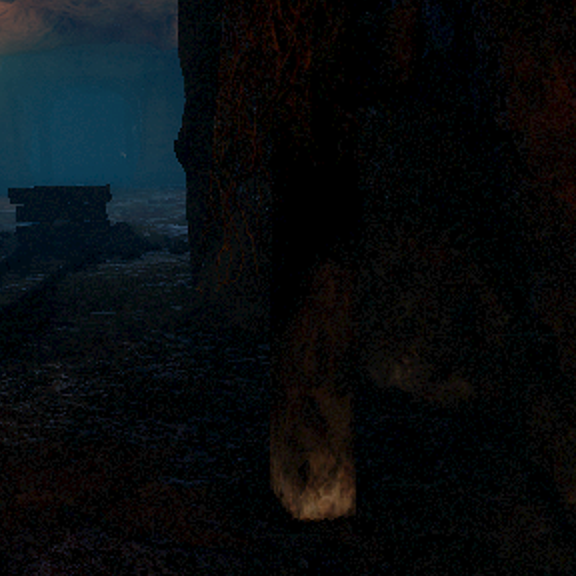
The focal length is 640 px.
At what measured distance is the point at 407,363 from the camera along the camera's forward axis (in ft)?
10.2

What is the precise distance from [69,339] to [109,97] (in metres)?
33.0

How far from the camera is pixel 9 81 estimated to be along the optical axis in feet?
79.1

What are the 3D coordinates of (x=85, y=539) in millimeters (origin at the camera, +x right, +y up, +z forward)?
(-613, -741, 1886)

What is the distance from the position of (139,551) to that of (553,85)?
1.75 meters

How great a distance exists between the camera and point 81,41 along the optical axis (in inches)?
766

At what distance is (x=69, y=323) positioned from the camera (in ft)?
14.6

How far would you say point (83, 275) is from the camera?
570cm

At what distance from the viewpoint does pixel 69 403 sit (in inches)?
117

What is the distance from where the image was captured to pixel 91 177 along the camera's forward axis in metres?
34.2

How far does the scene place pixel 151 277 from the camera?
5.65m

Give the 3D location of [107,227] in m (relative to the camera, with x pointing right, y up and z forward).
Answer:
(-2.22, 0.75, 7.52)

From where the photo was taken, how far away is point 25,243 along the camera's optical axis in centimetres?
775

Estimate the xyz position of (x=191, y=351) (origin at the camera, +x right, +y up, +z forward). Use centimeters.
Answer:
(-61, -37, 383)
